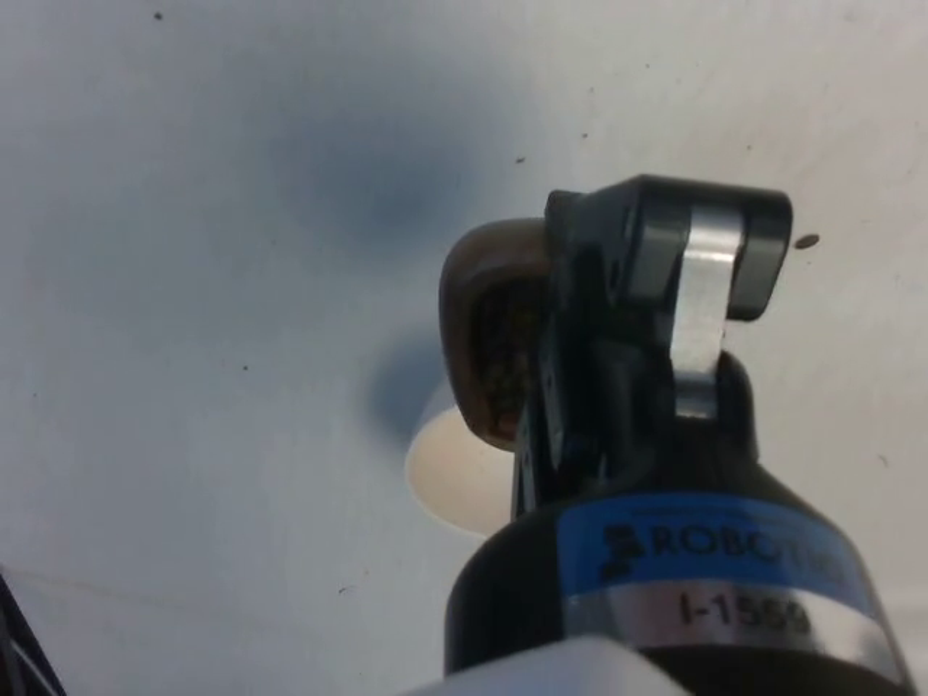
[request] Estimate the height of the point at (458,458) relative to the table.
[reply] 1.0 inches
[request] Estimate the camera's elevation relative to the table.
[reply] 12.5 inches
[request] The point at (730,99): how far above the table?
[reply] 0.0 inches
